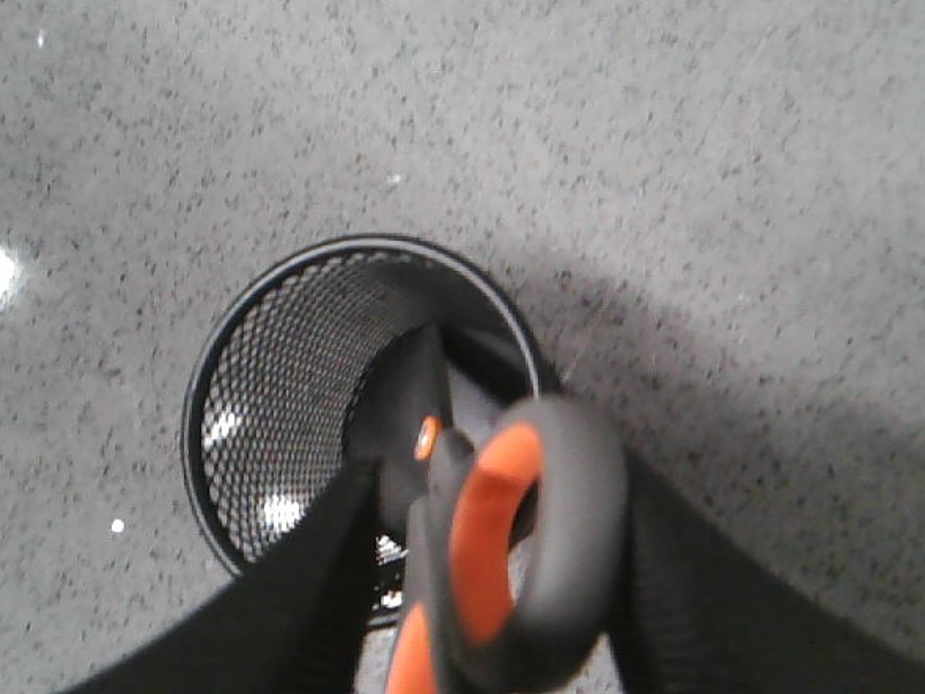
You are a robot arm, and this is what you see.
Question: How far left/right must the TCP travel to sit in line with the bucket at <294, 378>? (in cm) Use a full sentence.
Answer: The side-to-side move that centers the gripper on the bucket at <294, 378> is 5.4cm to the left.

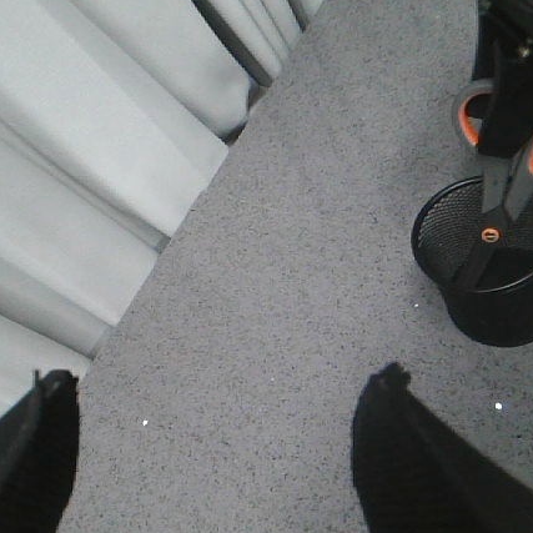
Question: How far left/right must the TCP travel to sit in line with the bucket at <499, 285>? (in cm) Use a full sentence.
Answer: The side-to-side move that centers the gripper on the bucket at <499, 285> is 17.5cm to the right.

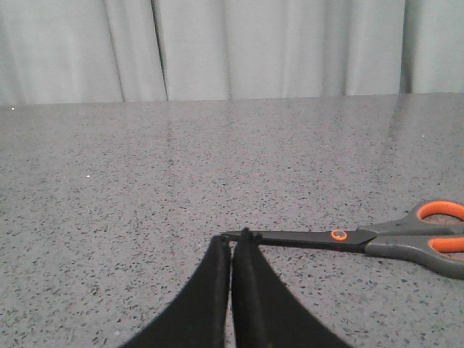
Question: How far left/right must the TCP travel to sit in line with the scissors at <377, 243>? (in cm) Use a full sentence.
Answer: The side-to-side move that centers the gripper on the scissors at <377, 243> is 9.8cm to the right.

